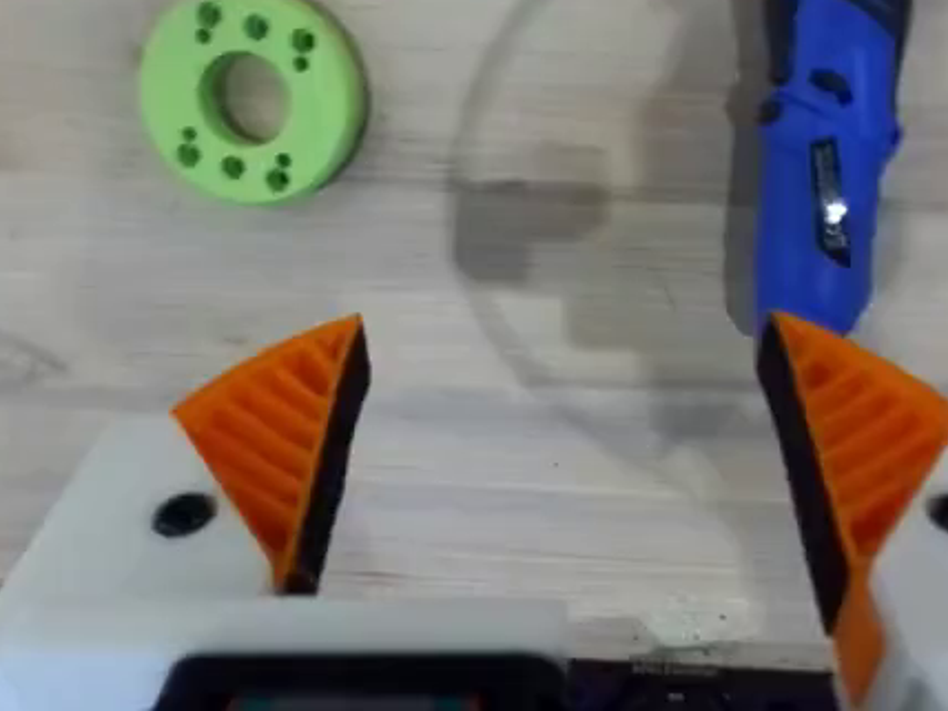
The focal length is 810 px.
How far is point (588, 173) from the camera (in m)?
0.354
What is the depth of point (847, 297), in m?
0.320
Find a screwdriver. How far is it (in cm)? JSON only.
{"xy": [827, 125], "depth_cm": 30.4}
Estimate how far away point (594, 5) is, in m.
0.334
